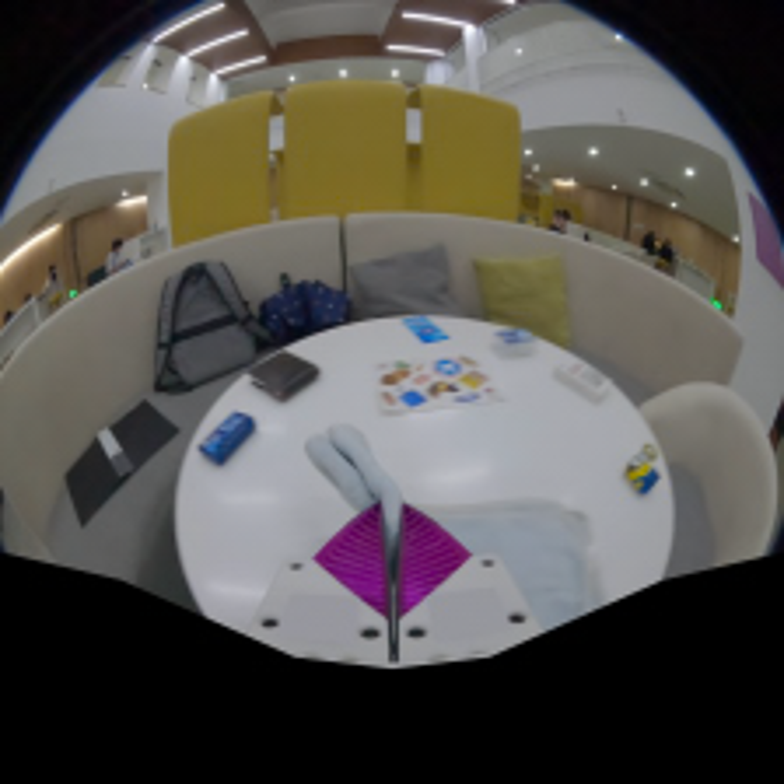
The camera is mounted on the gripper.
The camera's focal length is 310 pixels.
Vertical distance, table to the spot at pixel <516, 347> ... 0.024 m
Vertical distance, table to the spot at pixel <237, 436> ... 0.015 m
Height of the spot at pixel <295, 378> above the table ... 0.022 m
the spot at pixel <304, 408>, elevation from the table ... 0.000 m
